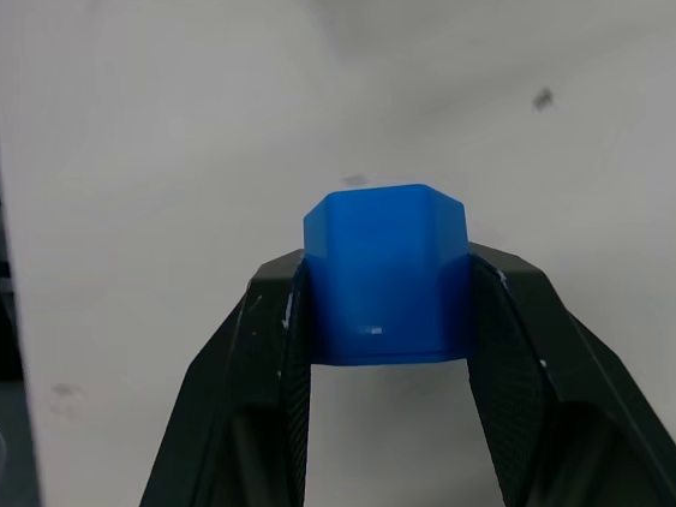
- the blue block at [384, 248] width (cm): 2.8
